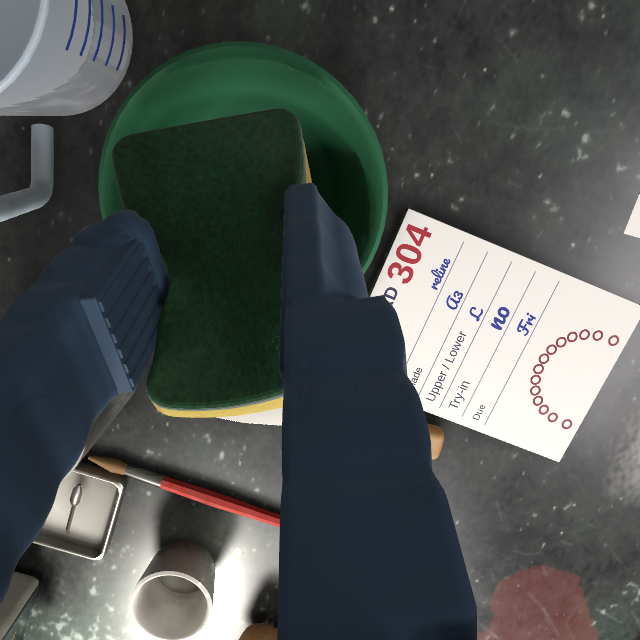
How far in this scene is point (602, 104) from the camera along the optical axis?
0.318 metres

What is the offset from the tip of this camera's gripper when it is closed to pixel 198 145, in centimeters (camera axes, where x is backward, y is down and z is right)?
(-0.7, -3.2, -3.1)

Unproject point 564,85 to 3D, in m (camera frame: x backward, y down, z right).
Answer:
(-0.316, -0.124, 0.129)

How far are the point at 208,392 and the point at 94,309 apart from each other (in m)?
0.044

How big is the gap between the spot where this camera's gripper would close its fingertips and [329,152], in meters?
0.133

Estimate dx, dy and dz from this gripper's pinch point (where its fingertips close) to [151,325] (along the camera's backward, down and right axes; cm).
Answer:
(1.8, 2.8, -4.0)

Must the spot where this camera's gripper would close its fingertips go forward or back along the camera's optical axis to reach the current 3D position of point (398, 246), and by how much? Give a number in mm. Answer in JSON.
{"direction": "forward", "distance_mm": 138}

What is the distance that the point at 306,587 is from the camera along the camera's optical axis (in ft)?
0.223

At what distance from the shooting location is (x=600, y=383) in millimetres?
351

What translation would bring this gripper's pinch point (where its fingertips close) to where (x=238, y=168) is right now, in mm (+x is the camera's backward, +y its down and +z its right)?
(-4, -23, -17)

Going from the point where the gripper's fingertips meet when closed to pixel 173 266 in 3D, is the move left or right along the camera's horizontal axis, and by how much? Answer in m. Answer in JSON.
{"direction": "left", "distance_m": 0.035}

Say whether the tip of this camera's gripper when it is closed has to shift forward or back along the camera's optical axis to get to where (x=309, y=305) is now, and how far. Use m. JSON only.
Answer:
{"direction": "back", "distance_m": 0.072}

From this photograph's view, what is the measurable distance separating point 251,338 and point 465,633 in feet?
0.404

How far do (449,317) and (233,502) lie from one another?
17.6cm

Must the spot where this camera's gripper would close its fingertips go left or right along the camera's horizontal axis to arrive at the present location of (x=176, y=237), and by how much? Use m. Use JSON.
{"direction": "left", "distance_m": 0.036}

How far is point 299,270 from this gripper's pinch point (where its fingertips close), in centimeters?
5.9

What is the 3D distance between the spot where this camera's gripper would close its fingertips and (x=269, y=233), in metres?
0.009

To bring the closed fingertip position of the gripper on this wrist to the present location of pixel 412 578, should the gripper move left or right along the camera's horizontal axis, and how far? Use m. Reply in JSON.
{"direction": "right", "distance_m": 0.020}

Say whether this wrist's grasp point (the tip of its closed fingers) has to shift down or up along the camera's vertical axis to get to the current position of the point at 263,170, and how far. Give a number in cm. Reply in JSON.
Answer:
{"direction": "up", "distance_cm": 2.2}

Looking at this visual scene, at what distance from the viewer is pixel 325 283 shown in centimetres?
13.0
